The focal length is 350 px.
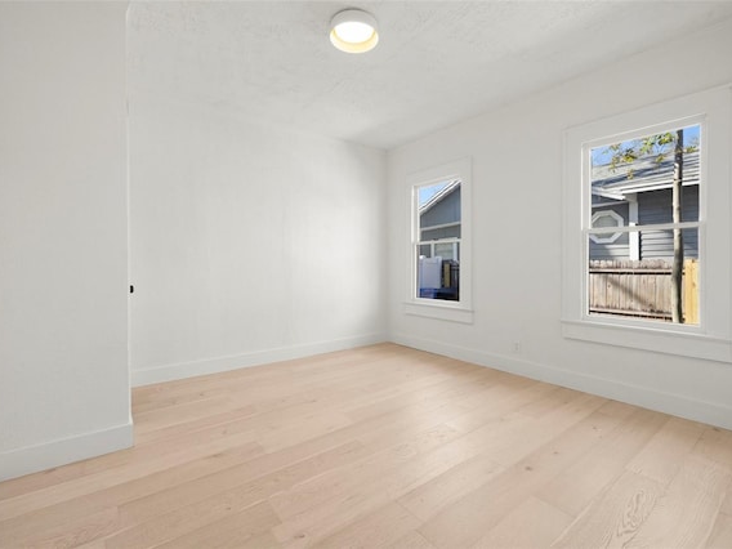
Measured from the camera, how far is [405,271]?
4776mm

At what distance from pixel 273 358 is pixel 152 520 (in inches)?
98.6

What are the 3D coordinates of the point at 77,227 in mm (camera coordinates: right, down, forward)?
(-1633, -267, 2055)

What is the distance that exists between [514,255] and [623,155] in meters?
1.19

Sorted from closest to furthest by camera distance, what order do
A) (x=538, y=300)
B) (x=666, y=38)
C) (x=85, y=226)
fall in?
(x=85, y=226), (x=666, y=38), (x=538, y=300)

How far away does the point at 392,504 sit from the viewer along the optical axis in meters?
1.59

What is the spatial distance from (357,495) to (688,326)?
2.60 meters

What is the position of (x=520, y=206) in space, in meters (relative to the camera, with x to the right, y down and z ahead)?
(1.51, -0.66, 3.42)

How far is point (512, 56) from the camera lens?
269 centimetres

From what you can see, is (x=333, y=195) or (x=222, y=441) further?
(x=333, y=195)

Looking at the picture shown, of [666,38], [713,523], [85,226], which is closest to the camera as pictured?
[713,523]

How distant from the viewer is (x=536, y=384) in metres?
3.14

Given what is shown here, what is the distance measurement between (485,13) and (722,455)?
2983 mm

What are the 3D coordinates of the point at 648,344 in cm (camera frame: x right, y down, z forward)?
(213, 53, 260)

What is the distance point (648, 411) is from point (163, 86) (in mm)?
4744

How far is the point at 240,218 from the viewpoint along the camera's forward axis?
383 cm

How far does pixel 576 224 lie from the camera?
3012 millimetres

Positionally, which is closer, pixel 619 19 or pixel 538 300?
pixel 619 19

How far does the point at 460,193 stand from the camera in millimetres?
4031

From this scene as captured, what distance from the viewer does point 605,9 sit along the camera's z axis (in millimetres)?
2183

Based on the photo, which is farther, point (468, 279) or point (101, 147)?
point (468, 279)

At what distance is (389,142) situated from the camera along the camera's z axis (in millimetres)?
4669

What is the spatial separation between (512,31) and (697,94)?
1349mm
